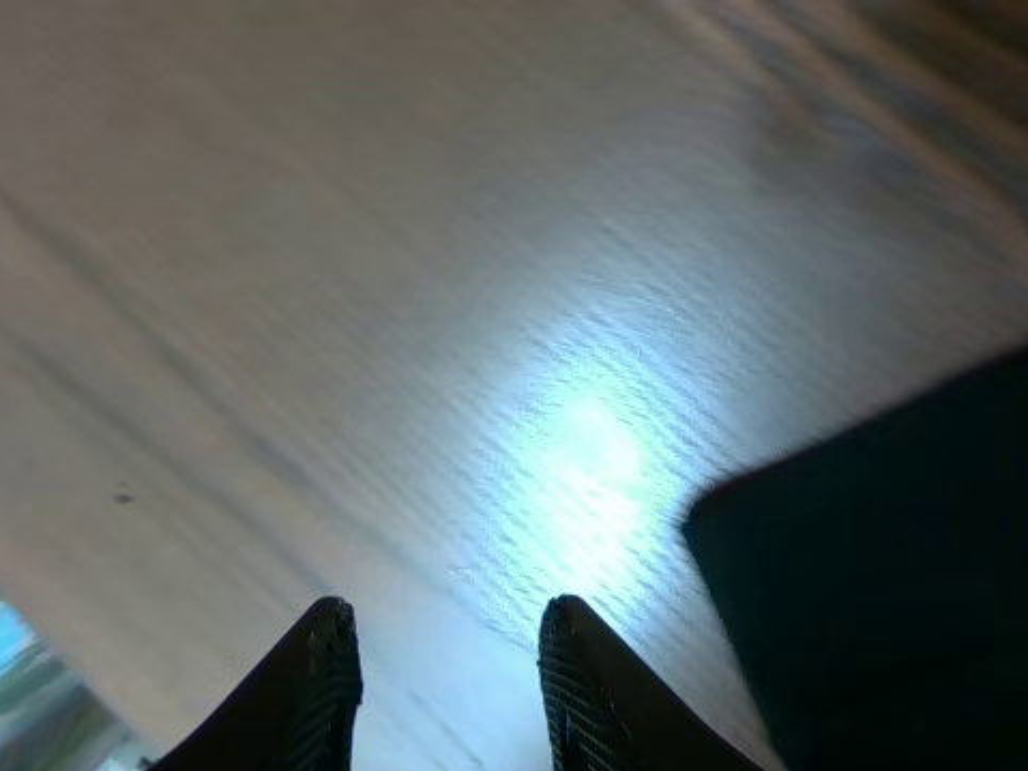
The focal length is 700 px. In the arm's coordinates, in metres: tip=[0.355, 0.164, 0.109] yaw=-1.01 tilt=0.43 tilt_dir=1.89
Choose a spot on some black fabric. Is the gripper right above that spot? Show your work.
Black fabric: at (913, 557)
Spot straight below the gripper: (620, 372)
Offset right in the image: about 0.080 m
Offset up in the image: about -0.038 m
Image right, in the arm's axes = (cos(yaw), sin(yaw)) = (cos(-1.01), sin(-1.01)) = (0.532, -0.847)
Image up, in the arm's axes = (-sin(yaw), cos(yaw)) = (0.847, 0.532)
Move = offset right * image right + offset up * image up = 0.080 * (0.532, -0.847) + (-0.038) * (0.847, 0.532) = (0.010, -0.088) m
Goal = tip + move = (0.355, 0.164) + (0.010, -0.088) = (0.365, 0.076) m
Distance to move = sqrt(0.010^2 + (-0.088)^2) = 0.089 m
Lined up (within 0.02 m)? 0.089 >= 0.02, so no
